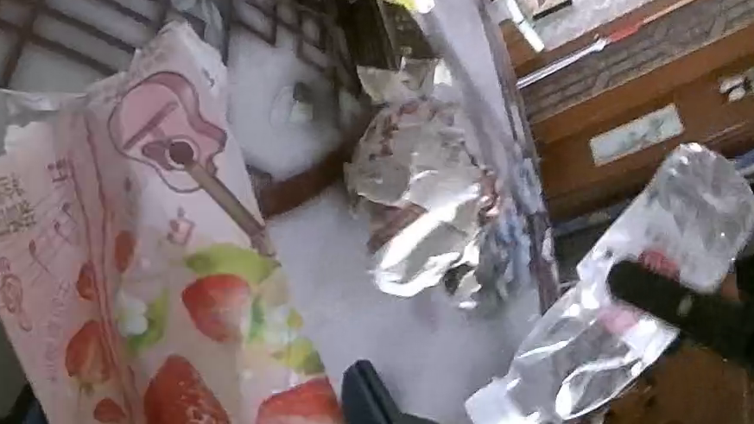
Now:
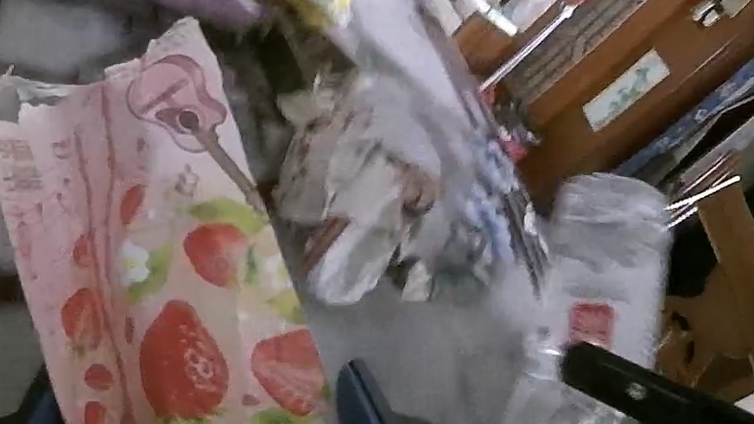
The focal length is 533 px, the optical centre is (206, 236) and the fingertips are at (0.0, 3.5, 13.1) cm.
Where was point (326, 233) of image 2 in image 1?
[398, 218]
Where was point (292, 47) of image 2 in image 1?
[383, 19]
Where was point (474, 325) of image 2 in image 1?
[488, 339]
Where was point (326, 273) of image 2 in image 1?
[388, 259]
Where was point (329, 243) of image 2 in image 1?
[399, 229]
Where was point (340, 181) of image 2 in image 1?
[424, 169]
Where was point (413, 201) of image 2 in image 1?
[487, 207]
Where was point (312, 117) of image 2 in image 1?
[394, 98]
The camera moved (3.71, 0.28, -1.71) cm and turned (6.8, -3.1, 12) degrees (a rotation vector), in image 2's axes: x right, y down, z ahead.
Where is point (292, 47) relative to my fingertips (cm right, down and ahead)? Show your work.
In image 1: (383, 19)
Lens distortion: too large to triangulate
Depth by eye ~ 28.1 cm
Right of the camera ~ 4.8 cm
Down from the camera ~ -10.5 cm
Offset = (right, down, depth) - fingertips = (4.8, -10.5, 28.1) - (0.0, 3.5, 13.1) = (4.8, -14.0, 15.0) cm
Between the fingers? no
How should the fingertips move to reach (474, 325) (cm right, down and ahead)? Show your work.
In image 1: (488, 339)
Lens distortion: too large to triangulate
Depth by eye ~ 27.9 cm
Right of the camera ~ 15.6 cm
Down from the camera ~ 5.2 cm
Offset = (right, down, depth) - fingertips = (15.6, 5.2, 27.9) - (0.0, 3.5, 13.1) = (15.6, 1.7, 14.8) cm
Between the fingers? no
